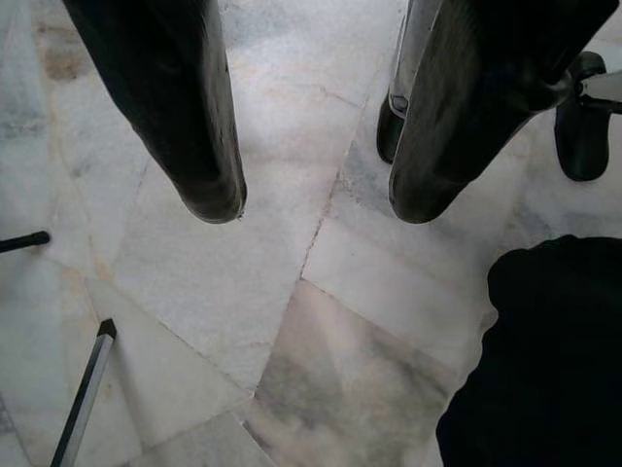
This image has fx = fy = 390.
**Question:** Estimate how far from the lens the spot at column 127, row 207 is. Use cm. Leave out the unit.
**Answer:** 68.5

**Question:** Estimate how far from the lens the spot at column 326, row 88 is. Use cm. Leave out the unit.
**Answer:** 63.2

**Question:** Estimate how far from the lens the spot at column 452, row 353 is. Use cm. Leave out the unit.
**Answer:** 63.7

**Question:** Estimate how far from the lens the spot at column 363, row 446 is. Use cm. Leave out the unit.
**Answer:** 66.3

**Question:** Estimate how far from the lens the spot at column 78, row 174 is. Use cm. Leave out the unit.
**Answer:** 69.1

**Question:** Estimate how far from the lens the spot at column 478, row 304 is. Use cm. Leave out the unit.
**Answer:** 62.6

